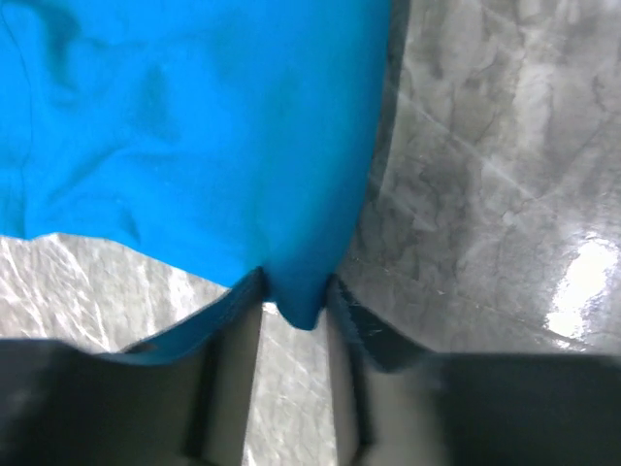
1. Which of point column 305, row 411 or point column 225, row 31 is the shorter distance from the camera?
point column 225, row 31
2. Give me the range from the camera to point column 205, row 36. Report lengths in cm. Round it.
14 cm
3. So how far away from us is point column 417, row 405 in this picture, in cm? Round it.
4 cm
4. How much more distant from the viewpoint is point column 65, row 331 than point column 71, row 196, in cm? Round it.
7 cm
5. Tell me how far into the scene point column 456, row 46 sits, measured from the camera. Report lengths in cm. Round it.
12 cm
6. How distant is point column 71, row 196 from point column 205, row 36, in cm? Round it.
10 cm
